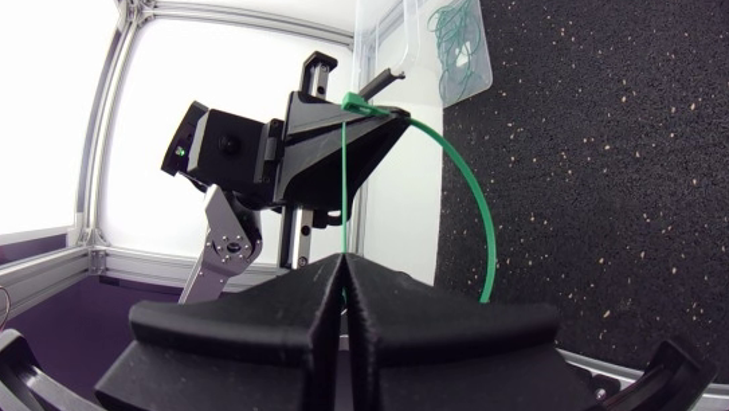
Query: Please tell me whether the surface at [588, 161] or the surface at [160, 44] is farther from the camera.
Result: The surface at [160, 44] is deeper.
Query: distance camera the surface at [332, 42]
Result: Its depth is about 85.6cm.
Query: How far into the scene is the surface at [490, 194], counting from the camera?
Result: Around 43.1cm.
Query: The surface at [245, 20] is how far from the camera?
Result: It's 71.8cm away.
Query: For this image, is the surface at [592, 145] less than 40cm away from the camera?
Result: yep
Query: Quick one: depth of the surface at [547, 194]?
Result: Around 33.7cm.
